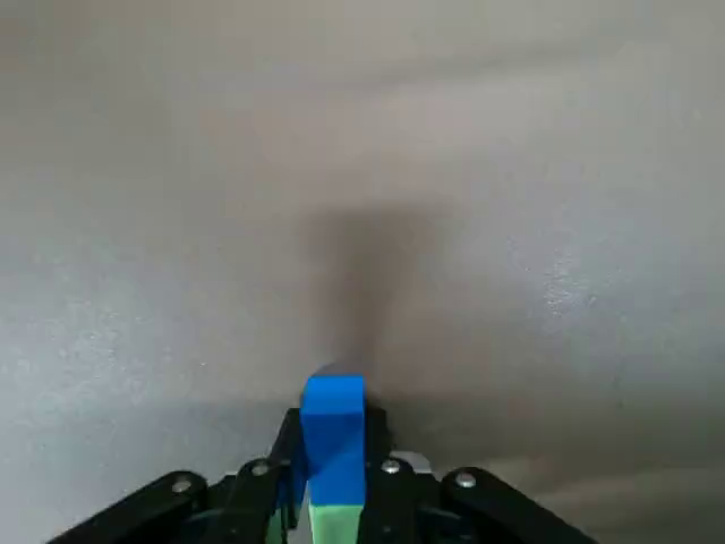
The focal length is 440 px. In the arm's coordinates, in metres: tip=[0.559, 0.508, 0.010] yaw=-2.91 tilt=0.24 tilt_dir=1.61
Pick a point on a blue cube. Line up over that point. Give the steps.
Blue cube: pixel (334, 410)
Where the gripper would land: (339, 427)
Offset right in the picture: about 0.001 m
Offset up in the picture: about 0.021 m
Picture right, in the arm's axes = (cos(yaw), sin(yaw)) = (cos(-2.91), sin(-2.91)) = (-0.973, -0.230)
Picture up, in the arm's axes = (-sin(yaw), cos(yaw)) = (0.230, -0.973)
Move = offset right * picture right + offset up * picture up = 0.001 * (-0.973, -0.230) + 0.021 * (0.230, -0.973) = (0.004, -0.021) m
Target = tip + move = (0.559, 0.508) + (0.004, -0.021) = (0.563, 0.487) m
Distance to move = sqrt(0.004^2 + (-0.021)^2) = 0.021 m
Lined up before the move (within 0.02 m)? 0.021 >= 0.02, so no
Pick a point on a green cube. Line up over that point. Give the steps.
Green cube: pixel (332, 526)
Where the gripper would land: (339, 427)
Offset right in the picture: about 0.000 m
Offset up in the picture: about -0.018 m
Picture right, in the arm's axes = (cos(yaw), sin(yaw)) = (cos(-2.91), sin(-2.91)) = (-0.973, -0.230)
Picture up, in the arm's axes = (-sin(yaw), cos(yaw)) = (0.230, -0.973)
Move = offset right * picture right + offset up * picture up = 0.000 * (-0.973, -0.230) + (-0.018) * (0.230, -0.973) = (-0.004, 0.018) m
Target = tip + move = (0.559, 0.508) + (-0.004, 0.018) = (0.555, 0.526) m
Distance to move = sqrt((-0.004)^2 + 0.018^2) = 0.018 m
Lined up before the move (within 0.02 m)? 0.018 < 0.02, so yes
